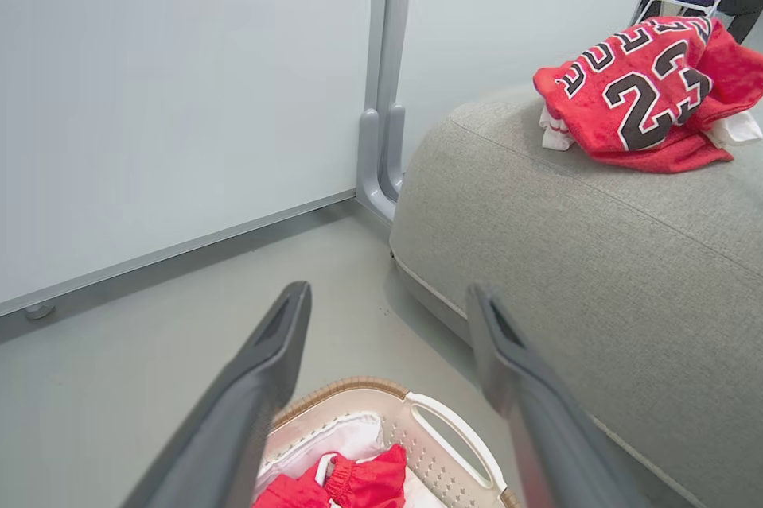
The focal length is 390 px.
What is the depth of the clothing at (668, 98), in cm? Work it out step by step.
Actual size ≈ 17.6 cm
Edge pixels: (577, 142), (761, 55)
Size in the image = √((761 - 577)² + (142 - 55)²) = 204 px
Distance from the camera = focal length × actual size / size in the image = 390 × 17.6 / 204 = 33.6 cm
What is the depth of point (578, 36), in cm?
100.4
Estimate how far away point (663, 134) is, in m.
0.335
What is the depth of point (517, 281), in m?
0.421
